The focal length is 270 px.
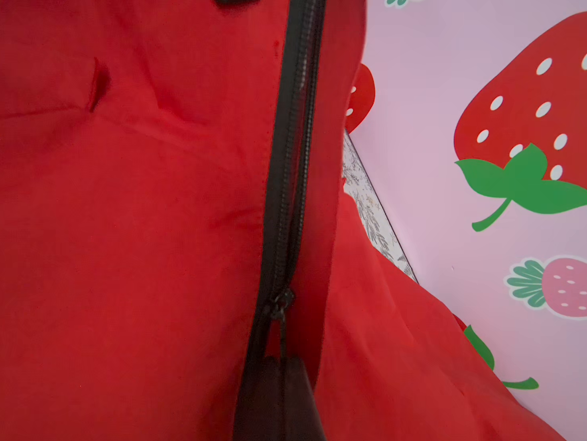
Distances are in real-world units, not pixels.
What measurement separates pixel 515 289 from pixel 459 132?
7.90 inches

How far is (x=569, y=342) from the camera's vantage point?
0.330 meters

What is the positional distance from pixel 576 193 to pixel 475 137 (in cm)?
11.4

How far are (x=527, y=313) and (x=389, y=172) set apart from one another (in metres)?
0.245

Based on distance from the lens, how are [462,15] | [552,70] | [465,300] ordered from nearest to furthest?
[552,70] < [462,15] < [465,300]

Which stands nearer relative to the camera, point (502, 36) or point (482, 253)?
point (502, 36)

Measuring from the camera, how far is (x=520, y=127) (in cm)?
32.6

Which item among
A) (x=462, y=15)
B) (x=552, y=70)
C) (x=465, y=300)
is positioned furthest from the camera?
(x=465, y=300)

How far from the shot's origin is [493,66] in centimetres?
33.3

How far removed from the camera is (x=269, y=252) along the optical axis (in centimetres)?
8.7

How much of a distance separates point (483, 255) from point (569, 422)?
20.6 centimetres

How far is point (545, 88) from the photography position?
30.7 centimetres

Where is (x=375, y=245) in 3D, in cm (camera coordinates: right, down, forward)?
(10.9, 3.2, 36.6)

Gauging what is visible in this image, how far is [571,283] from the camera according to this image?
321mm

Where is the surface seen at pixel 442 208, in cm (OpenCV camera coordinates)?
(21.1, -1.6, 39.4)

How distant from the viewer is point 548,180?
318 mm

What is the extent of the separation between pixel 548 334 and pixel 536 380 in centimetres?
6.2

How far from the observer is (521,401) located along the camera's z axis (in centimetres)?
36.9

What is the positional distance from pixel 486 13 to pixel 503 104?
0.101 m

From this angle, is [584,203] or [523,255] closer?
[584,203]

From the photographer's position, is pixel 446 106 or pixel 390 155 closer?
pixel 446 106

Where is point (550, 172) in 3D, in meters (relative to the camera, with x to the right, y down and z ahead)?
(0.288, -0.050, 0.317)

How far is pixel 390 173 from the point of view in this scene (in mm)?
434
